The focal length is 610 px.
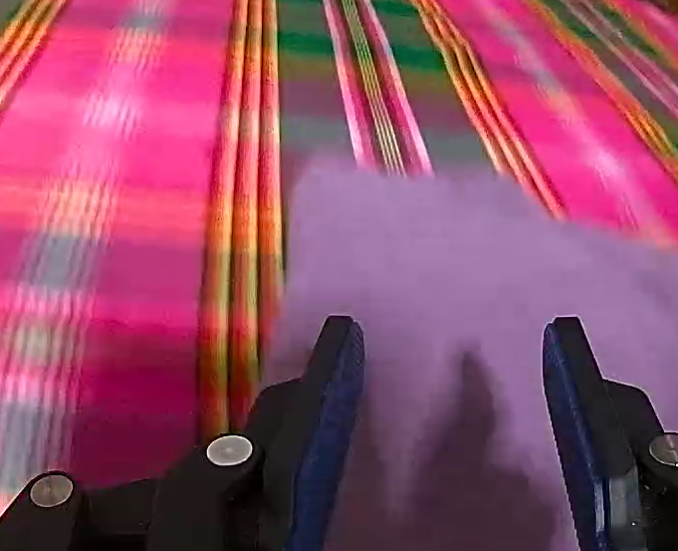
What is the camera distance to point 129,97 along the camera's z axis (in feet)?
0.961

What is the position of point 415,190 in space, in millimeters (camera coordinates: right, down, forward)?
(30, -33, 235)

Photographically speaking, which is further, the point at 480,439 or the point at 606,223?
the point at 606,223

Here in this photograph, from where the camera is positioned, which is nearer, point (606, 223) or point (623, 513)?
point (623, 513)

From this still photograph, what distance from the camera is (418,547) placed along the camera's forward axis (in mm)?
148

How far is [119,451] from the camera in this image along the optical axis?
172 millimetres

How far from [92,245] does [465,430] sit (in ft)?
0.495

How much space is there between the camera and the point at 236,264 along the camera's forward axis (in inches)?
9.18

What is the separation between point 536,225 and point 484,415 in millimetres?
94

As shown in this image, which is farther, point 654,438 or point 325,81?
point 325,81

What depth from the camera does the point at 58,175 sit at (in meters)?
0.246

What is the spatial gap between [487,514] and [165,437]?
0.095m

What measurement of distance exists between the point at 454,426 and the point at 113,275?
131 millimetres

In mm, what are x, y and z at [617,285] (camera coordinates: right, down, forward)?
(105, 6, 218)

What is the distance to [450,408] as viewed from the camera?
0.572 feet

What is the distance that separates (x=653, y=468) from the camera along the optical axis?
0.074 meters

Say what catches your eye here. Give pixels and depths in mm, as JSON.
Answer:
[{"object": "purple garment", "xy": [466, 287], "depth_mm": 204}, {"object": "plaid bedspread", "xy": [68, 187], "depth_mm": 242}]

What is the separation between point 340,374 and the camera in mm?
112
